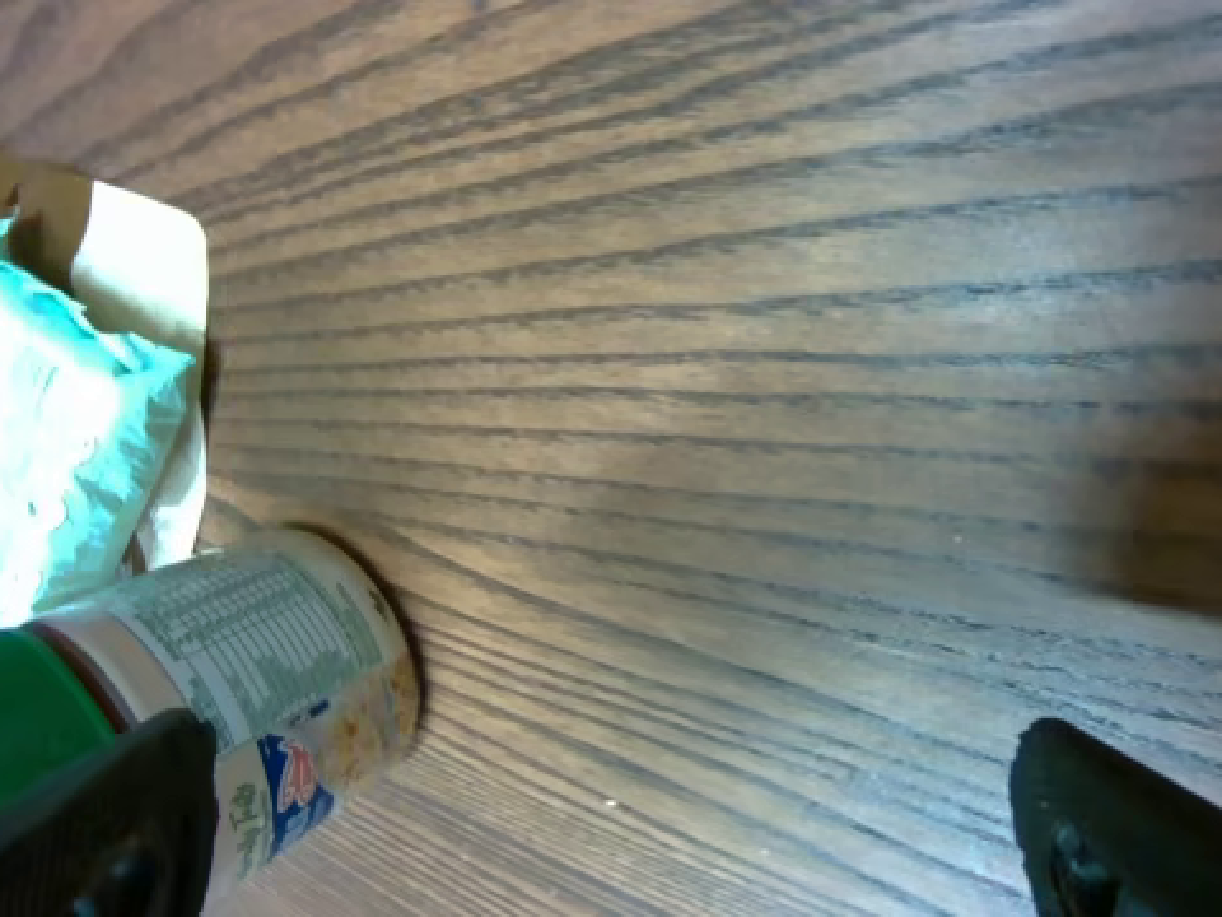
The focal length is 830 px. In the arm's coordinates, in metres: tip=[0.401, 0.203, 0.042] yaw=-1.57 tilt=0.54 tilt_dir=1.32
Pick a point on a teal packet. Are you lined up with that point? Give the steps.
Teal packet: pixel (52, 396)
Going straight down, the gripper lands at: (788, 591)
Gap right in the image ≈ -0.169 m
Gap up in the image ≈ 0.018 m
Image right, in the arm's axes = (cos(yaw), sin(yaw)) = (cos(-1.57), sin(-1.57)) = (0.001, -1.000)
Image up, in the arm's axes = (-sin(yaw), cos(yaw)) = (1.000, 0.001)
Move = gap right × image right + gap up × image up = -0.169 × (0.001, -1.000) + 0.018 × (1.000, 0.001) = (0.018, 0.169) m
Target = tip + move = (0.401, 0.203) + (0.018, 0.169) = (0.419, 0.372) m
Length of the move = √(0.018² + 0.169²) = 0.170 m
Lined up (within 0.02 m)? 0.170 ≥ 0.02, so no
